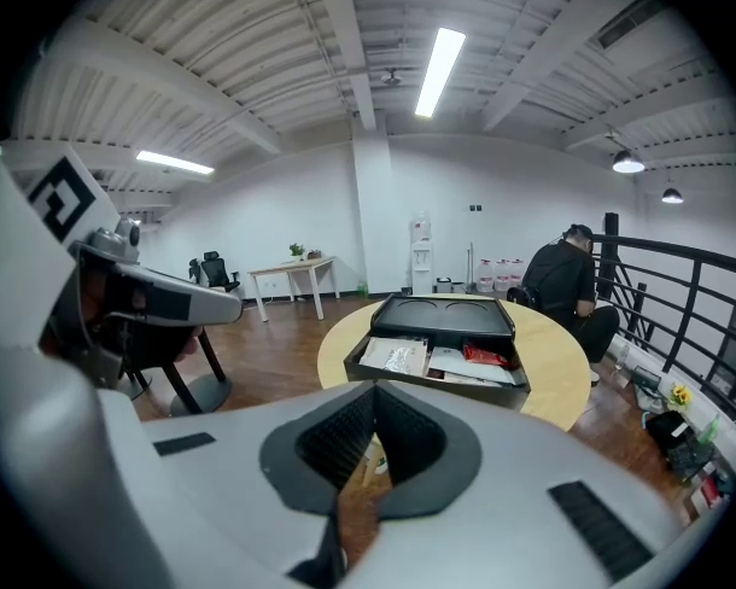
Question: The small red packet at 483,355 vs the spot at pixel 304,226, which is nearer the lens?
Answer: the small red packet at 483,355

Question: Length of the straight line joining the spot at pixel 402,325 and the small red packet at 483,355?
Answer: 0.5 feet

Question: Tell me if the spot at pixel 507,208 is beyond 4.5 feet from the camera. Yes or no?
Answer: yes

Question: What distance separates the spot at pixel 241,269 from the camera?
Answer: 11.0 feet

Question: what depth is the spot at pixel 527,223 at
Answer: 7.8 feet

